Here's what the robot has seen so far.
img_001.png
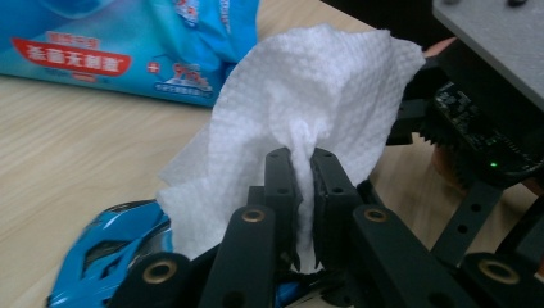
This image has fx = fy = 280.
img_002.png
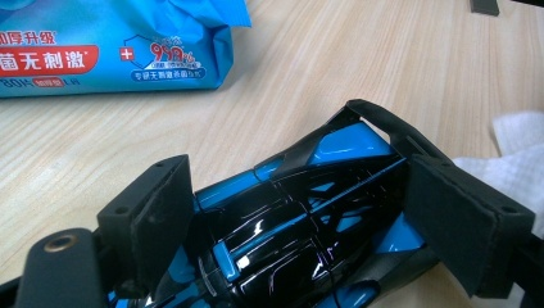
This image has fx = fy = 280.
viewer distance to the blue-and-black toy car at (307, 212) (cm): 8
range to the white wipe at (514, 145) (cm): 15
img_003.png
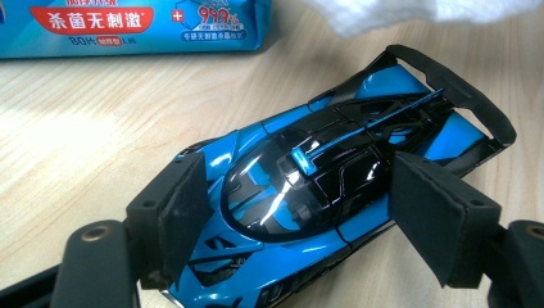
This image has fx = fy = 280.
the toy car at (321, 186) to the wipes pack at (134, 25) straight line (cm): 14
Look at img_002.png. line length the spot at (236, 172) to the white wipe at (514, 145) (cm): 15
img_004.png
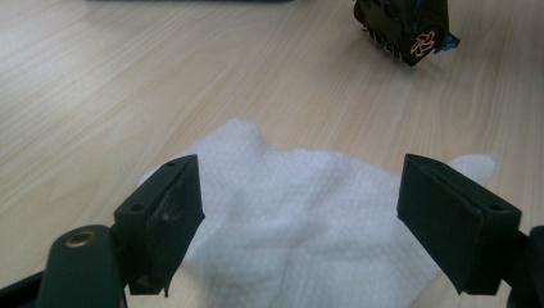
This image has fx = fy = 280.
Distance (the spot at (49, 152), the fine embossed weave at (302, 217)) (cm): 15
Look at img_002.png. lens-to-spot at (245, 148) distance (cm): 15
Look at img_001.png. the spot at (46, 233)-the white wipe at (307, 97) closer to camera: white wipe at (307, 97)
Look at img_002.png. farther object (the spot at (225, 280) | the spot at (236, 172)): spot at (236, 172)
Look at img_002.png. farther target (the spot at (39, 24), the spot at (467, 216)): spot at (39, 24)
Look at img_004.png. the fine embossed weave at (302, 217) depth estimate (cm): 13
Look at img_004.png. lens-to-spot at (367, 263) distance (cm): 12
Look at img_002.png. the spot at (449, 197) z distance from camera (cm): 7
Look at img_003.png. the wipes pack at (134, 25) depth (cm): 16
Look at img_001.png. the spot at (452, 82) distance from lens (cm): 12
